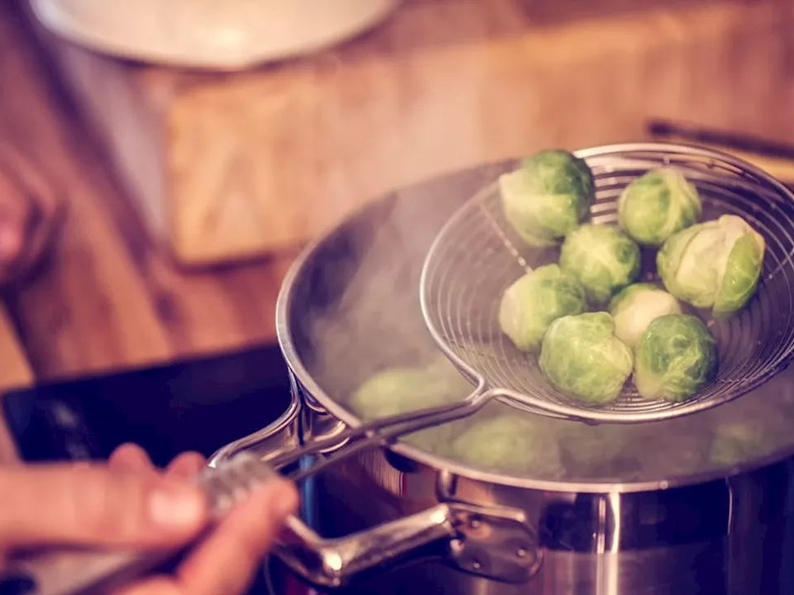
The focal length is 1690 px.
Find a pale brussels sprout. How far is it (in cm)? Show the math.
Position in the image: (413, 398)
Opposite edges: (350, 397), (468, 394)
Size in pixels = sqrt((468 - 350)^2 + (397 - 394)^2) = 118 px
True size: about 4.3 cm
Distance = focal length * true size / size in pixels = 1690 * 4.3 / 118 = 61.6 cm
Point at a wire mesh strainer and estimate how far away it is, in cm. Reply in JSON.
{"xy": [506, 257], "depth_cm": 66.7}
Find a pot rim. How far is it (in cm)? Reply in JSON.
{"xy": [580, 486], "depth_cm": 47.8}
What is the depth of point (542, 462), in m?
0.58
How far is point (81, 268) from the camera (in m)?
0.80
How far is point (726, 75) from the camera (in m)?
0.82
